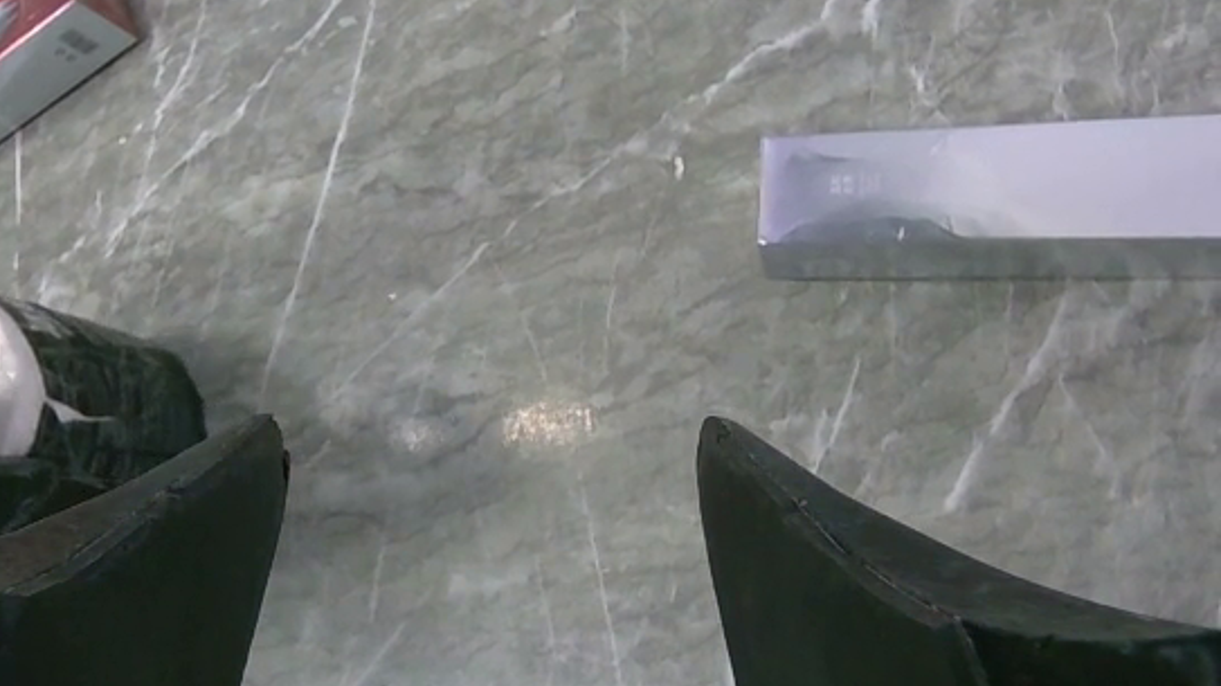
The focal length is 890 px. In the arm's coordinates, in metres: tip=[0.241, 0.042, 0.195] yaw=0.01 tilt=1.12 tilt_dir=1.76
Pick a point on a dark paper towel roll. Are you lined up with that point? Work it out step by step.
Dark paper towel roll: at (39, 381)
Going straight down, the gripper lands at: (686, 484)
Error right in the picture: about -0.190 m
Error up in the picture: about 0.030 m
Picture right, in the arm's axes = (cos(yaw), sin(yaw)) = (cos(0.01), sin(0.01)) = (1.000, 0.010)
Picture up, in the arm's axes = (-sin(yaw), cos(yaw)) = (-0.010, 1.000)
Move = error right * picture right + error up * picture up = -0.190 * (1.000, 0.010) + 0.030 * (-0.010, 1.000) = (-0.190, 0.028) m
Target = tip + move = (0.241, 0.042) + (-0.190, 0.028) = (0.051, 0.070) m
Length of the move = sqrt((-0.190)^2 + 0.028^2) = 0.192 m
Lined up (within 0.02 m)? 0.192 >= 0.02, so no
